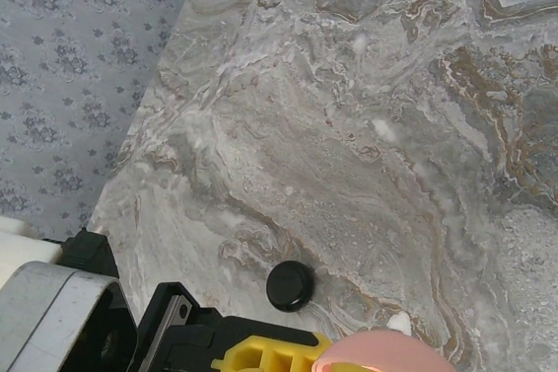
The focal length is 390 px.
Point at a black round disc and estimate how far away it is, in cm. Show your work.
Pixel: (290, 286)
Edge pixels: (290, 260), (290, 312)
Span in pixels = 312 - 260 = 52 px
Real span ≈ 4.8 cm
Depth = focal length × real span / span in pixels = 390 × 4.8 / 52 = 36.0 cm
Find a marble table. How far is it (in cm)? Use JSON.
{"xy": [451, 148], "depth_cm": 32.7}
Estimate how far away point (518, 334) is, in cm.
26.9
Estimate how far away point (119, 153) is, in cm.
61.8
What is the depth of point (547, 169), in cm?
28.3
